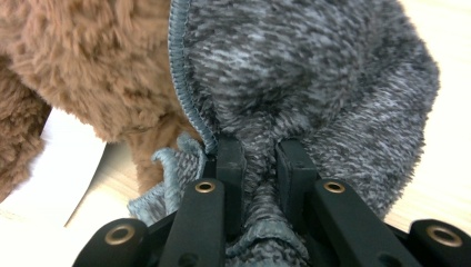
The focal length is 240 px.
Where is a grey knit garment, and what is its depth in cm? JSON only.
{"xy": [312, 70], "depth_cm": 8.3}
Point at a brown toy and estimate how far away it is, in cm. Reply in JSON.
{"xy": [83, 53], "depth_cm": 10.4}
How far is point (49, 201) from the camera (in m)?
0.151
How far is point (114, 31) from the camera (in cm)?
10.0
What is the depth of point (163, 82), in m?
0.108
